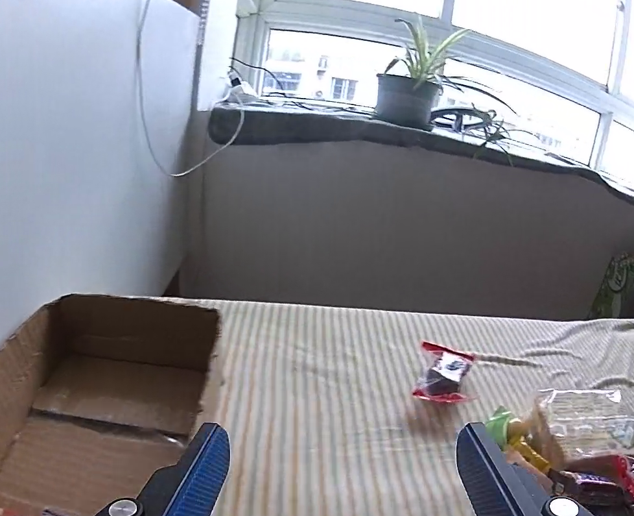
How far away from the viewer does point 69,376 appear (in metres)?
0.280

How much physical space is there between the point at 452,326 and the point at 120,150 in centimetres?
45.4

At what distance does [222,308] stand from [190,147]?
46.5 centimetres

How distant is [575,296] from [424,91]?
0.672 m

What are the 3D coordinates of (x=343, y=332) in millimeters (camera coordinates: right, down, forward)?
(26, 75, 395)

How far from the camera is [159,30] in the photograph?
0.482 metres

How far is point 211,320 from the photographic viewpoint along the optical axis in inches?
11.73

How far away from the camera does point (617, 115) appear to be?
141.3 cm

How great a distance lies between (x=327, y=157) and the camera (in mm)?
775

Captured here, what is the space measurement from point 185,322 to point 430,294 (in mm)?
691

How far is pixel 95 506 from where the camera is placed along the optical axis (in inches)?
7.13

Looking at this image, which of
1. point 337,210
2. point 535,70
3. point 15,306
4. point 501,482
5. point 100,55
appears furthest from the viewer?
point 535,70

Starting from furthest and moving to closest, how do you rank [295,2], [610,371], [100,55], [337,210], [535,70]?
[535,70] > [295,2] > [337,210] > [610,371] > [100,55]

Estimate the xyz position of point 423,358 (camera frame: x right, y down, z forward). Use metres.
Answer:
(0.104, 0.096, 0.369)

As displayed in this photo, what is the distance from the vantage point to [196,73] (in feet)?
2.301

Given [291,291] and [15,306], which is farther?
[291,291]

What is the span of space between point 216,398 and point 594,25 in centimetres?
206.2

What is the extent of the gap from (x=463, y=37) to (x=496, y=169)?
89.7 centimetres

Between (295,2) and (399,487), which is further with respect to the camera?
(295,2)

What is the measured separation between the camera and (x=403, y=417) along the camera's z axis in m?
0.295

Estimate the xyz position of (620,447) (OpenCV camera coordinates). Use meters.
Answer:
(0.244, 0.142, 0.225)

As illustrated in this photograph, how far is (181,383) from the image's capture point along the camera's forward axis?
0.299m
